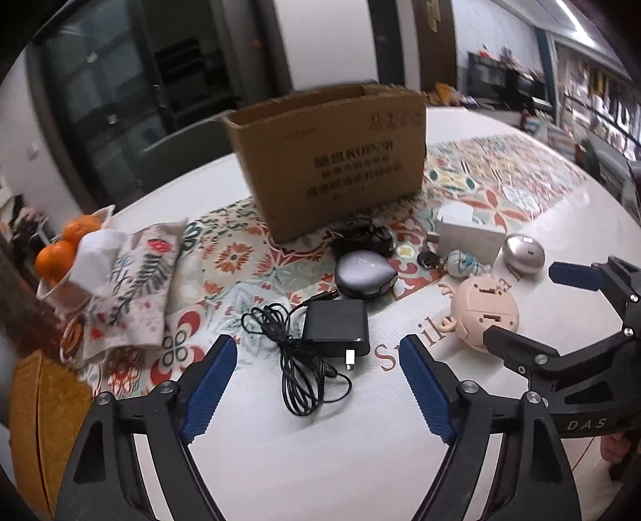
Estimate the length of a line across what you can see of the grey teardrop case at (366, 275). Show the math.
True size ≈ 5.7 cm
Opposite edges: (335, 271), (396, 279)
Size in the image = sqrt((396 - 335)^2 + (279 - 271)^2) = 62 px
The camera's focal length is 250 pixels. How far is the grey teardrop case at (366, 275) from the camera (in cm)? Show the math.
Distance = focal length * true size / size in the image = 250 * 5.7 / 62 = 23.0 cm
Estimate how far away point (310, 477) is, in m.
0.136
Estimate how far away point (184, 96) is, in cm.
219.6
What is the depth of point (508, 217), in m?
0.272
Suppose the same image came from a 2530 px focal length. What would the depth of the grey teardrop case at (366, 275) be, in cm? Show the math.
Distance = focal length * true size / size in the image = 2530 * 5.7 / 62 = 232.6 cm
